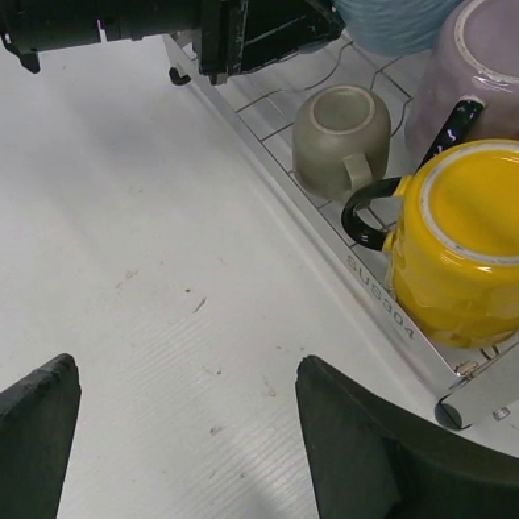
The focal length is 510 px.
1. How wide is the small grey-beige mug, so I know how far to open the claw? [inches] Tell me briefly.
roughly 2.4 in
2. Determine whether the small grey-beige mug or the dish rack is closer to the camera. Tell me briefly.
The dish rack is closest.
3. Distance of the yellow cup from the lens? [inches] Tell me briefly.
I'd estimate 9.3 in.
